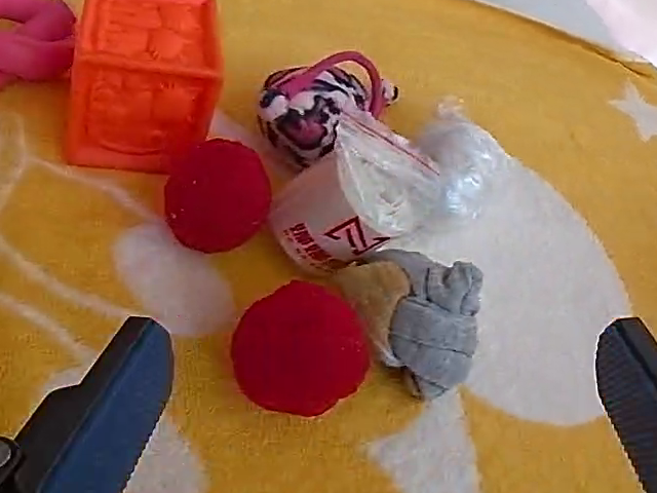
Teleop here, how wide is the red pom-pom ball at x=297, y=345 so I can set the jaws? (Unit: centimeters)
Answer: 4.0 cm
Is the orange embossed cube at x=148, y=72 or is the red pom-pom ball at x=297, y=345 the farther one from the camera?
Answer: The orange embossed cube
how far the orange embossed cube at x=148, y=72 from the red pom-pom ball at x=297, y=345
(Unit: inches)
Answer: 4.1 in
